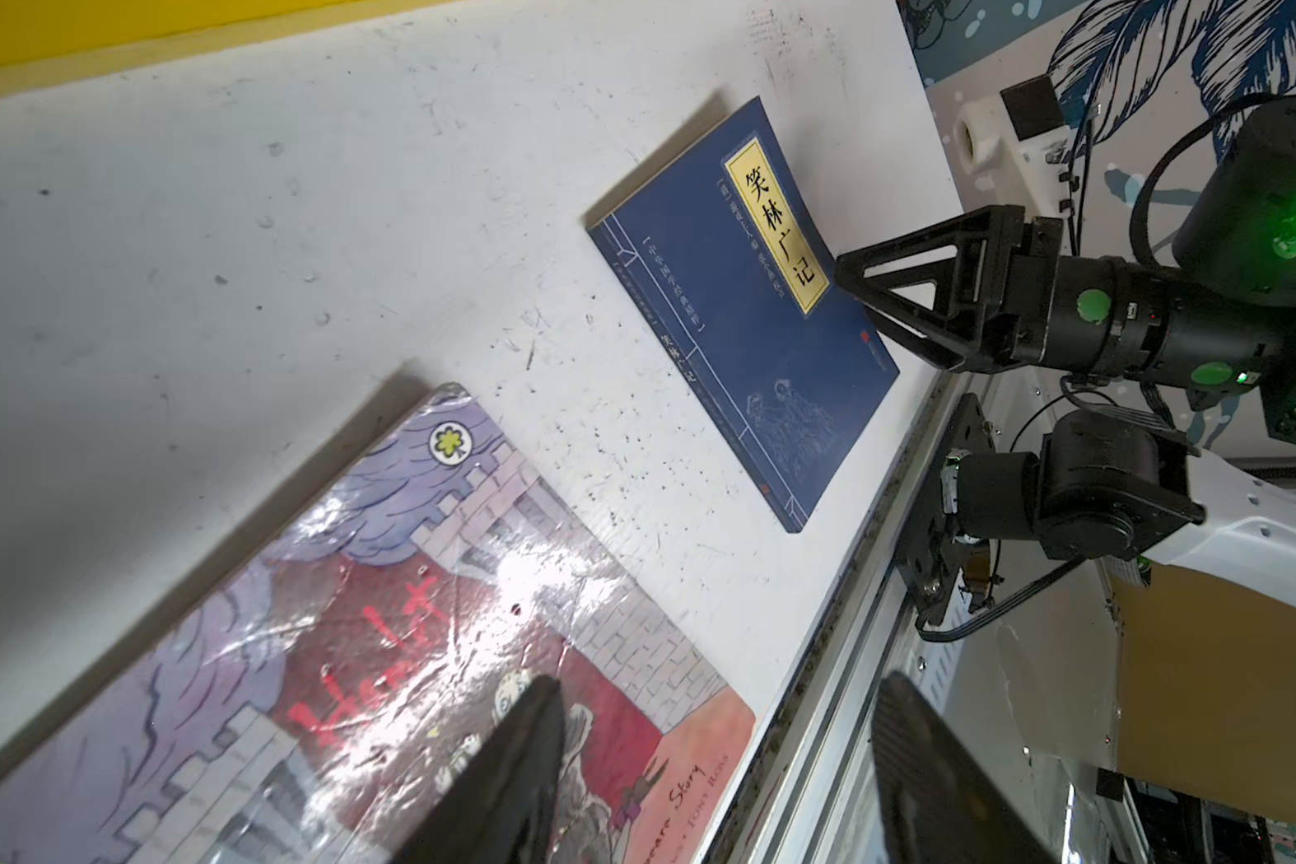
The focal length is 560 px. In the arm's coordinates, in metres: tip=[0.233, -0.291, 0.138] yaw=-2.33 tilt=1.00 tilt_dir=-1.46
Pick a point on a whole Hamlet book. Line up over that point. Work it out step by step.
Whole Hamlet book: at (261, 758)
Spot straight below the gripper: (445, 621)
Error right in the picture ≈ -0.042 m
Error up in the picture ≈ -0.027 m
Picture right, in the arm's axes = (cos(yaw), sin(yaw)) = (cos(-2.33), sin(-2.33)) = (-0.688, -0.725)
Picture up, in the arm's axes = (-sin(yaw), cos(yaw)) = (0.725, -0.688)
Move = error right · picture right + error up · picture up = -0.042 · (-0.688, -0.725) + (-0.027) · (0.725, -0.688) = (0.009, 0.049) m
Target = tip + move = (0.233, -0.291) + (0.009, 0.049) = (0.242, -0.242) m
Distance to move = √(0.009² + 0.049²) = 0.050 m
Lined up before the move (within 0.02 m)? 0.050 ≥ 0.02, so no
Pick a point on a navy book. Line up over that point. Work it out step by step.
Navy book: at (711, 244)
Spot straight below the gripper: (445, 621)
Error right in the picture ≈ 0.109 m
Error up in the picture ≈ 0.155 m
Picture right, in the arm's axes = (cos(yaw), sin(yaw)) = (cos(-2.33), sin(-2.33)) = (-0.688, -0.725)
Picture up, in the arm's axes = (-sin(yaw), cos(yaw)) = (0.725, -0.688)
Move = error right · picture right + error up · picture up = 0.109 · (-0.688, -0.725) + 0.155 · (0.725, -0.688) = (0.037, -0.186) m
Target = tip + move = (0.233, -0.291) + (0.037, -0.186) = (0.270, -0.477) m
Distance to move = √(0.037² + (-0.186)²) = 0.190 m
Lined up before the move (within 0.02 m)? 0.190 ≥ 0.02, so no
